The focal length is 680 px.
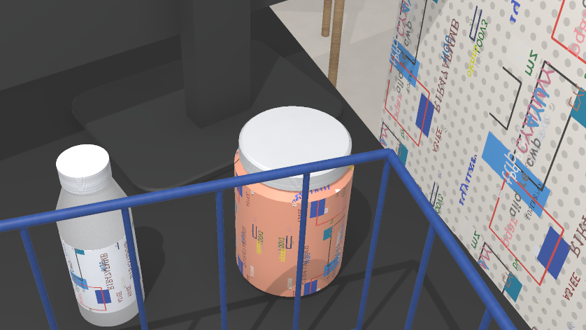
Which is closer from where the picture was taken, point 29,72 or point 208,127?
point 29,72

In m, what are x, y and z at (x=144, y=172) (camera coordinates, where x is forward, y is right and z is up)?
(0.570, -0.125, -0.006)

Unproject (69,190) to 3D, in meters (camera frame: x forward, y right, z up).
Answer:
(0.394, -0.130, -0.015)

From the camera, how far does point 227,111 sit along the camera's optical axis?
626 millimetres

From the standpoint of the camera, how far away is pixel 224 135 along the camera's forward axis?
61.2cm

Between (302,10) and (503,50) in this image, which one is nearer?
(503,50)

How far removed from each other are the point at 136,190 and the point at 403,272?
0.746ft

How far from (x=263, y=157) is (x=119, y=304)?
141 mm

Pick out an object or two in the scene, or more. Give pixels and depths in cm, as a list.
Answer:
- bottle (96, 238): 40.8 cm
- jar (281, 200): 42.2 cm

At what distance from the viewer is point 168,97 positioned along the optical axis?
652mm

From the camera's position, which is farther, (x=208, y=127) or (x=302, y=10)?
(x=302, y=10)

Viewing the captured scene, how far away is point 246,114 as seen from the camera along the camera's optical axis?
2.090 feet

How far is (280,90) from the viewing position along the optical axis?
2.198 feet

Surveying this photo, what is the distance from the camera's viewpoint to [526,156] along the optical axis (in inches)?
31.09

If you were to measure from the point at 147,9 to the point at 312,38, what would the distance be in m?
1.862

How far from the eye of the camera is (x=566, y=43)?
2.270 feet

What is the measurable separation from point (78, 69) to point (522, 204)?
53.2cm

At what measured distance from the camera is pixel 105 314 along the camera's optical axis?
45.5 cm
